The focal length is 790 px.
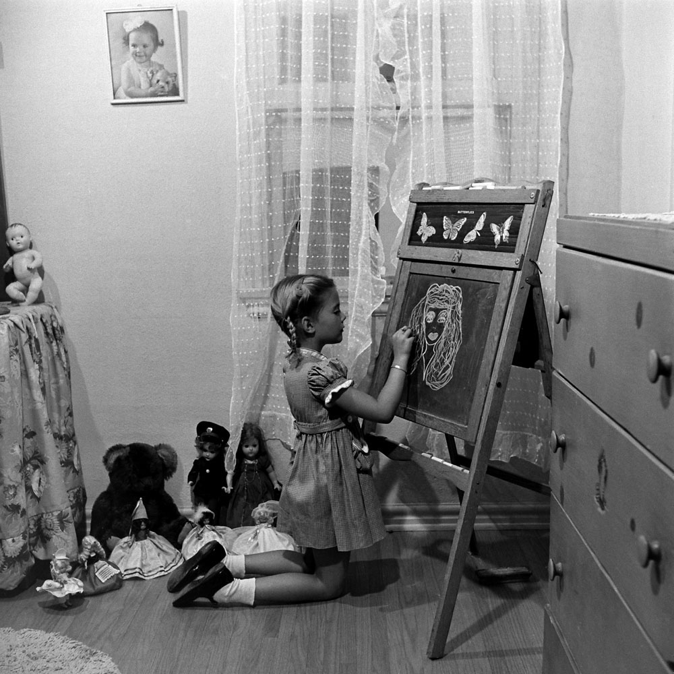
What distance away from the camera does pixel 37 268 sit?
2.47 metres

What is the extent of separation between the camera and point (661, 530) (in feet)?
3.23

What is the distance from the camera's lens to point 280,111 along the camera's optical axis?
2293 mm

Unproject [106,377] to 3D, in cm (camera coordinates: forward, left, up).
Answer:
(258, 75, -13)

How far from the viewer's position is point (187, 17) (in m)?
2.35

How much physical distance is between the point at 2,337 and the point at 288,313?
776mm

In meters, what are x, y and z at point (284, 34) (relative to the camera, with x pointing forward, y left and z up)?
(2.23, 0.15, 0.85)

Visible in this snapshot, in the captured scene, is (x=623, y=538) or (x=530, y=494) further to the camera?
(x=530, y=494)

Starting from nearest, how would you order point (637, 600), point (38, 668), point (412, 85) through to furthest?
point (637, 600) → point (38, 668) → point (412, 85)

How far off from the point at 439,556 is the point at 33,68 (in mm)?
1928

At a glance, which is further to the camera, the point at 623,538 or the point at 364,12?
the point at 364,12

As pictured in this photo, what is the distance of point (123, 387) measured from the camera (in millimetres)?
2582

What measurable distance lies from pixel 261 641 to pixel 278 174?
127 centimetres

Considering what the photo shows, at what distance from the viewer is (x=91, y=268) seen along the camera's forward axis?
252 centimetres

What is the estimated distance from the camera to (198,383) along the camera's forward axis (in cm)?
257

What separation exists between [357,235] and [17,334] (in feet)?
3.23

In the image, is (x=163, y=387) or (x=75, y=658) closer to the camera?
(x=75, y=658)

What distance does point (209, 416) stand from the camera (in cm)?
259

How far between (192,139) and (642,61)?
53.3 inches

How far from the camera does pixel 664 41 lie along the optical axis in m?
2.30

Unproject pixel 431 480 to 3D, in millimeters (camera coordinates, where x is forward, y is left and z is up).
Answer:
(2586, -310, -468)

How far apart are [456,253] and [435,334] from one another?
207mm

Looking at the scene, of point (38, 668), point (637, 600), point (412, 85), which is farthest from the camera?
point (412, 85)
